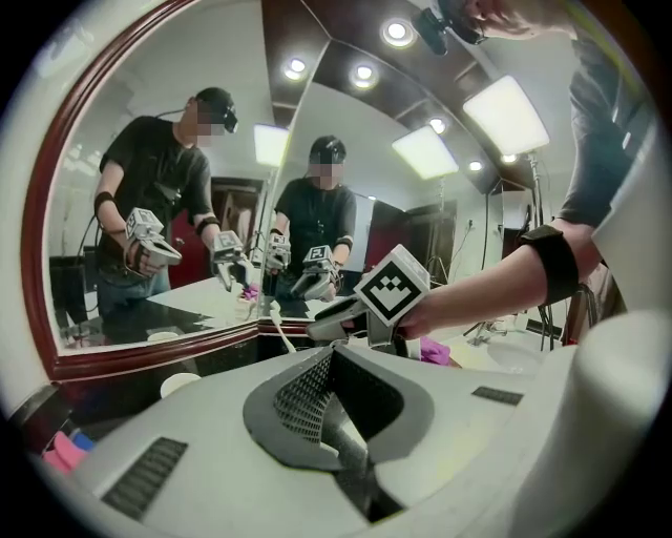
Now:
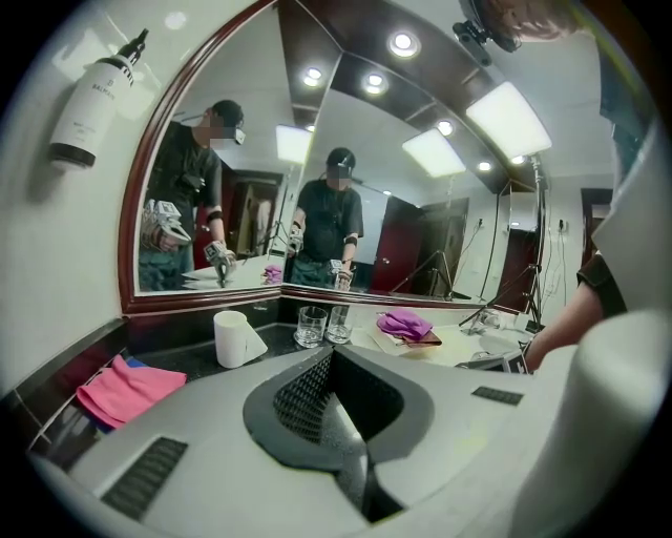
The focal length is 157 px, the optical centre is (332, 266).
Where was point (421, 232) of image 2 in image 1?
[408, 237]
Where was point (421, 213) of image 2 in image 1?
[408, 218]
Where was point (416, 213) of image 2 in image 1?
[402, 218]
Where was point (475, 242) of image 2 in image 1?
[466, 243]
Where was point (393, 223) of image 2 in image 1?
[380, 228]
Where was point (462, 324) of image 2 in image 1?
[467, 333]
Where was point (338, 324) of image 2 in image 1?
hidden
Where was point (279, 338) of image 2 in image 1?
hidden
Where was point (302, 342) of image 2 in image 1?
hidden
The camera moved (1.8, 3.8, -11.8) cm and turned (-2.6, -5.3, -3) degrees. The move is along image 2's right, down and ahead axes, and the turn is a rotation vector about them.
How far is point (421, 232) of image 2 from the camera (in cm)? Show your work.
Same point in image 1: (408, 237)
Lens distortion: too large to triangulate
Depth ≈ 212.4 cm
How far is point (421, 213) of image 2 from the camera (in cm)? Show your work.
Same point in image 1: (408, 218)
Lens distortion: too large to triangulate
Depth ≈ 208.7 cm
